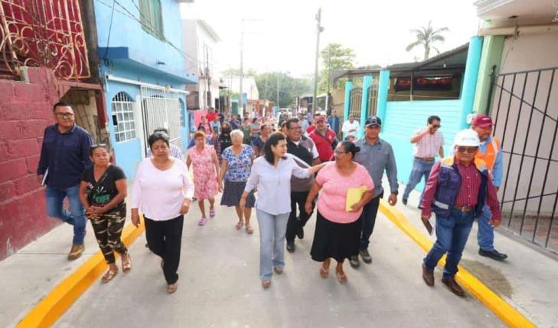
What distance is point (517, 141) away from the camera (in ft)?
16.1

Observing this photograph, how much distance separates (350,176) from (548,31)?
168 inches

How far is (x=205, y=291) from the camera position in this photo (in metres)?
3.04

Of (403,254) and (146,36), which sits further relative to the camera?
(146,36)

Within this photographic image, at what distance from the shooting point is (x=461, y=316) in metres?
2.69

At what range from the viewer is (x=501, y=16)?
14.4ft

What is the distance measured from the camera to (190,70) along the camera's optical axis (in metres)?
14.7

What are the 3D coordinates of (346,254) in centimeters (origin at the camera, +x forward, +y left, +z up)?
(307, -70, -93)

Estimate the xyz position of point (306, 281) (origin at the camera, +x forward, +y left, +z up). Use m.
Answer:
(3.22, -0.30, -1.28)

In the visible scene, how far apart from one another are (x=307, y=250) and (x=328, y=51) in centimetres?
3528

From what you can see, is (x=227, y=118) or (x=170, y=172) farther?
(x=227, y=118)

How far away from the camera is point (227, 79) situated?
4367 cm

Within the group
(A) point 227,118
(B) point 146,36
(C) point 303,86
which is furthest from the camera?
(C) point 303,86

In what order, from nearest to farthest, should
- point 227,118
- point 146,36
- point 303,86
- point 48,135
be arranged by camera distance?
1. point 48,135
2. point 146,36
3. point 227,118
4. point 303,86

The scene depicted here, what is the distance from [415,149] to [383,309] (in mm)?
3214

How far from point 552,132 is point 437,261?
375 cm

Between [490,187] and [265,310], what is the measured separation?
239 cm

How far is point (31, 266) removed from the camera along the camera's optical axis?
3.30m

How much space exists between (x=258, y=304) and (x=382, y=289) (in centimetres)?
131

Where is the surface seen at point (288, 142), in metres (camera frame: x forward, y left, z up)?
(3.71, -0.12, 0.27)

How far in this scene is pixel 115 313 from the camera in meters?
2.71

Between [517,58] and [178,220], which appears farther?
[517,58]

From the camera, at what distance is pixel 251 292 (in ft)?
9.92
